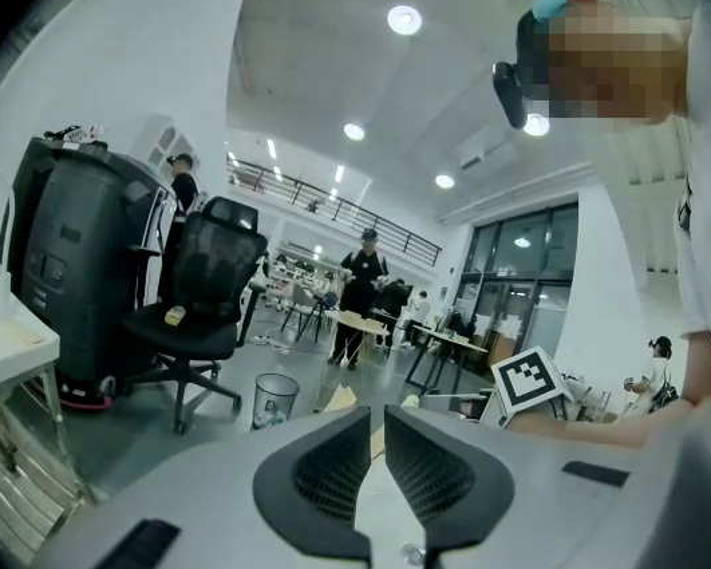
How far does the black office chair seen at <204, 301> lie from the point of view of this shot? approx. 107.2 centimetres
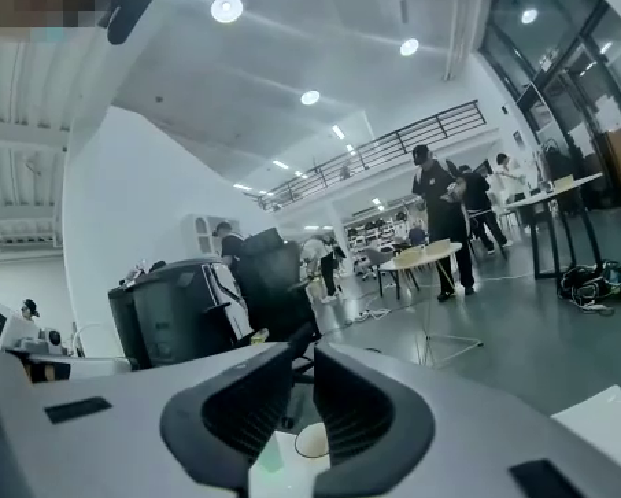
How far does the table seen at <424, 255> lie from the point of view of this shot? approx. 109.8 centimetres
